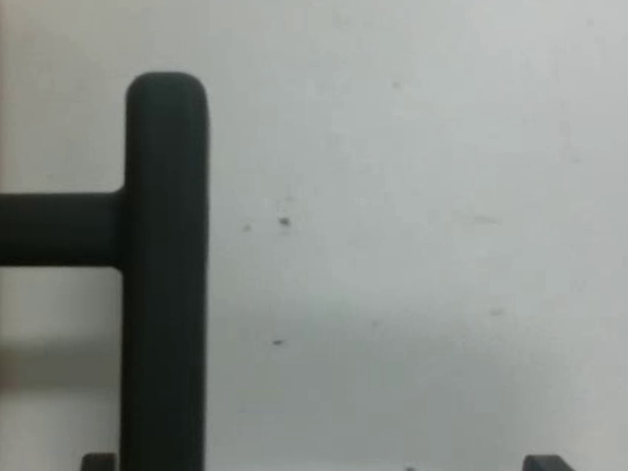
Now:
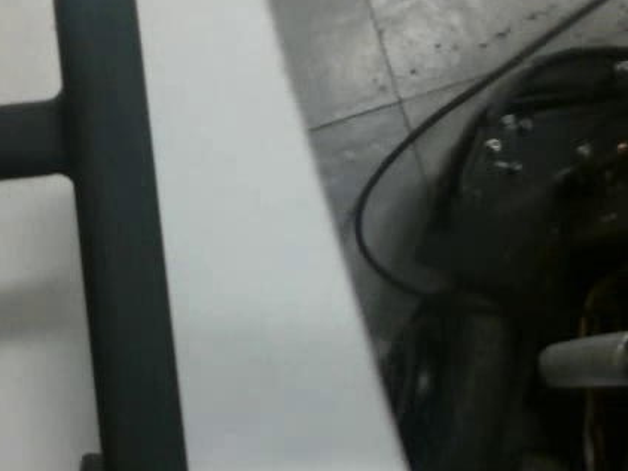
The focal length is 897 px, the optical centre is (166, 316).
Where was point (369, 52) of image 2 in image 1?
out of view
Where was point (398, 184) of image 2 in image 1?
out of view
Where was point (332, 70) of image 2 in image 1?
out of view
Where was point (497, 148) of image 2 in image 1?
out of view
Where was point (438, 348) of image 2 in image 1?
out of view
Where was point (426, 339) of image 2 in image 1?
out of view
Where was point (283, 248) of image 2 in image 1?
out of view
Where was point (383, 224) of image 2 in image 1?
out of view
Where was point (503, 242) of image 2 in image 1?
out of view
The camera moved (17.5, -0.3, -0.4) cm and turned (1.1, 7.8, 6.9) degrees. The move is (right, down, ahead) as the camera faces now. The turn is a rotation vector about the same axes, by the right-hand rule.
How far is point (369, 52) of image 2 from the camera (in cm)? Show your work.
Same point in image 1: out of view, so can't triangulate
Depth ≈ 81.4 cm
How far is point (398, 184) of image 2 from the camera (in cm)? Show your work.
Same point in image 1: out of view, so can't triangulate
Depth ≈ 80.4 cm
